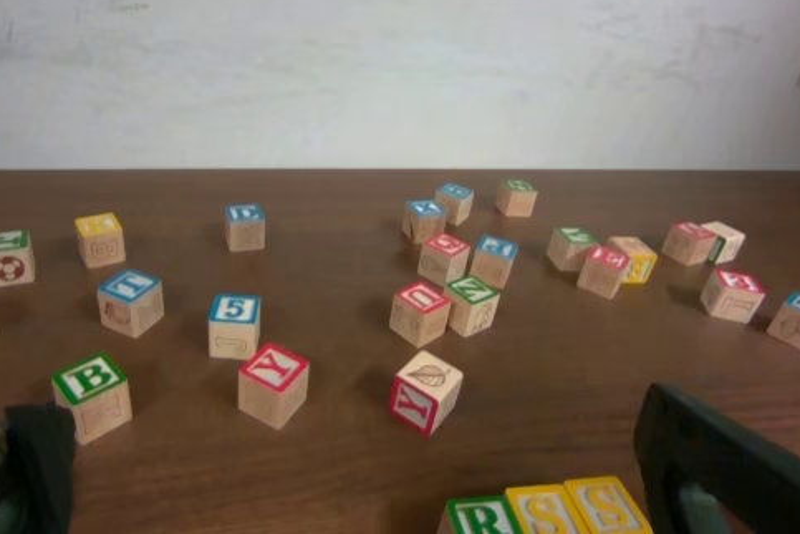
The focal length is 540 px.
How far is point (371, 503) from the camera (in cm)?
27.1
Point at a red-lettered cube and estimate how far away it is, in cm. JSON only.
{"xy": [732, 292], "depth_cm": 43.3}
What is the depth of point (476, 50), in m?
0.612
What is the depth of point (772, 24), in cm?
67.8
